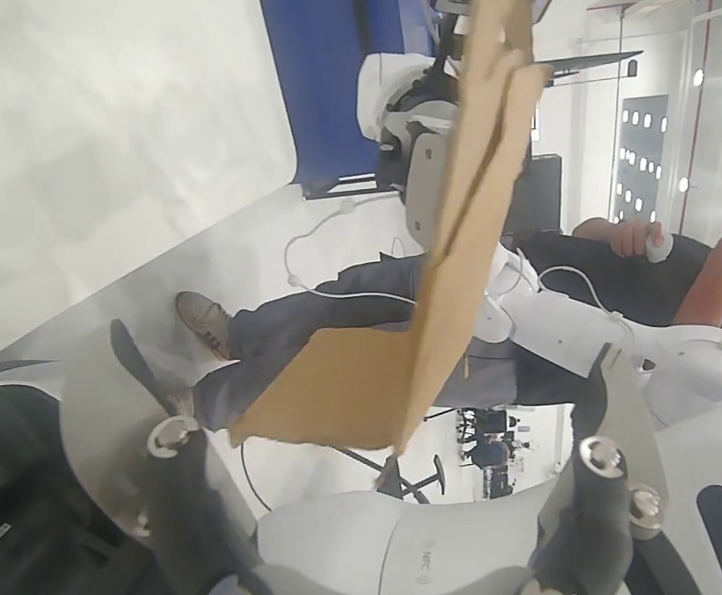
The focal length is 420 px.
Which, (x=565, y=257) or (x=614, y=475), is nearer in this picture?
(x=614, y=475)

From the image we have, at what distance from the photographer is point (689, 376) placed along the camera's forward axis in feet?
1.366

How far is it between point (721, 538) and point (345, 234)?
102.93 inches

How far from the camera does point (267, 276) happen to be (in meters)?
1.827

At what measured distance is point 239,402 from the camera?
1154 millimetres

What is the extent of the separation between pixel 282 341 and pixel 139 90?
89.5 cm

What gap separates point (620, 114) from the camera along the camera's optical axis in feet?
18.350

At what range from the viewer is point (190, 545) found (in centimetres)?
6.5

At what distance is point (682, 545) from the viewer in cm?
24.5

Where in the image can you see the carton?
[370, 385]

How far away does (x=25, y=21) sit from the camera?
0.309 metres

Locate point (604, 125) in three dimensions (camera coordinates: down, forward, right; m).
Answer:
(-2.345, 5.536, 3.288)

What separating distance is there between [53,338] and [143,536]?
1.040 meters

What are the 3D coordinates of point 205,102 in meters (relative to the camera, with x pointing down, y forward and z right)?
(-0.214, 0.490, -0.171)

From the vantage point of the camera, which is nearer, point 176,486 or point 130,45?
point 176,486

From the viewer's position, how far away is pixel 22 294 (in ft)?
0.958

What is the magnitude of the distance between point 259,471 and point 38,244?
154.7 cm

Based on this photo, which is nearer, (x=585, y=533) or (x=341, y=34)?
(x=585, y=533)
